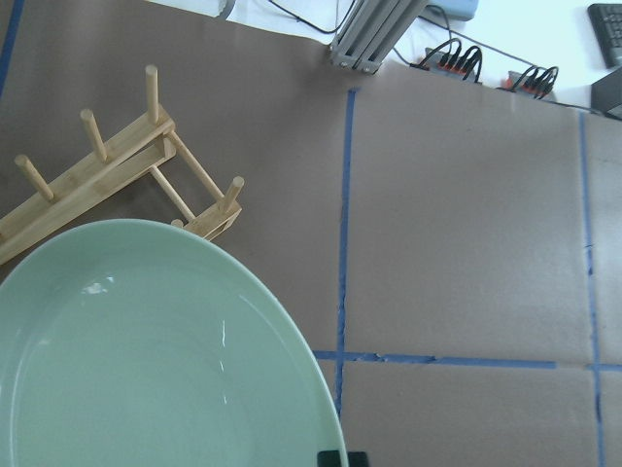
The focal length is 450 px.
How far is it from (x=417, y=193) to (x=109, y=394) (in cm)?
49.3

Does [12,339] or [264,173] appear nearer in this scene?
[12,339]

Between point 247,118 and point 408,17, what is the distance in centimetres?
21.9

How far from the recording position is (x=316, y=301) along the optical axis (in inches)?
21.10

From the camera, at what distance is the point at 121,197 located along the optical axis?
0.491 metres

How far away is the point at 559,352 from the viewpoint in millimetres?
627

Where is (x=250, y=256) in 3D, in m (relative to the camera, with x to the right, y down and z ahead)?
(-0.071, 0.023, 0.523)

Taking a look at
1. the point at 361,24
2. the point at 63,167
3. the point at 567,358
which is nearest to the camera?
the point at 63,167

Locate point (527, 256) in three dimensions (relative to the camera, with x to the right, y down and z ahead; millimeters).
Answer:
(307, 29, 644)

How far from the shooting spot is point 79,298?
0.194m

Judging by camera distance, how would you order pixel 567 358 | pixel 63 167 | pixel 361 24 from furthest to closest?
pixel 567 358 → pixel 361 24 → pixel 63 167

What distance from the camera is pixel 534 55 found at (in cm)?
87.4

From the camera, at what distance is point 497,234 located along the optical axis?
0.636 metres

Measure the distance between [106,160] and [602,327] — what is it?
69.1 centimetres

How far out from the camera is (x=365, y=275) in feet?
1.844

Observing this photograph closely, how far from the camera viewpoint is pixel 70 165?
0.482 meters

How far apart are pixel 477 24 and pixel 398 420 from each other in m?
0.716

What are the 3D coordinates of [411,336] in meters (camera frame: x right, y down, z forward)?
(0.125, 0.125, 0.564)

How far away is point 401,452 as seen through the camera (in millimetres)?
530

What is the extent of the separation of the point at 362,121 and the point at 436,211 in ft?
0.519

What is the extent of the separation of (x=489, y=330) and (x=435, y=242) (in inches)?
5.35

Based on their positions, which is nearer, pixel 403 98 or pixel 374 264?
pixel 374 264

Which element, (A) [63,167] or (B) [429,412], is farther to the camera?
(B) [429,412]
